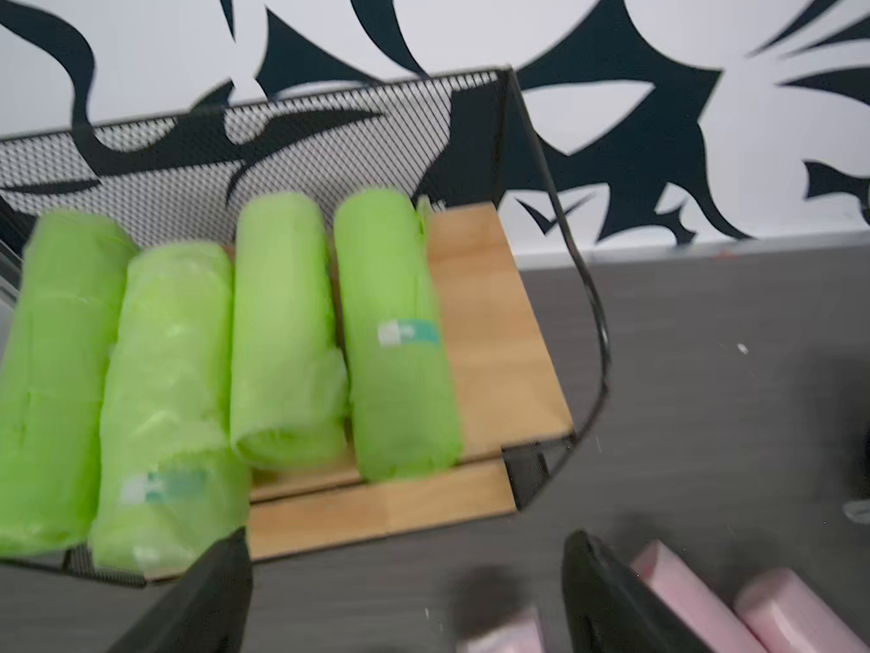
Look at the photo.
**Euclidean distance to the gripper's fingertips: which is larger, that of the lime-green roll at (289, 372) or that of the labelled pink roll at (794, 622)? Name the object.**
The labelled pink roll

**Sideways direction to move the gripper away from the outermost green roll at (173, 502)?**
Right

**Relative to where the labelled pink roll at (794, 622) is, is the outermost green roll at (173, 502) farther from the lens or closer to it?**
Closer

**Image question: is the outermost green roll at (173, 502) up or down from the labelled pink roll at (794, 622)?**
Up

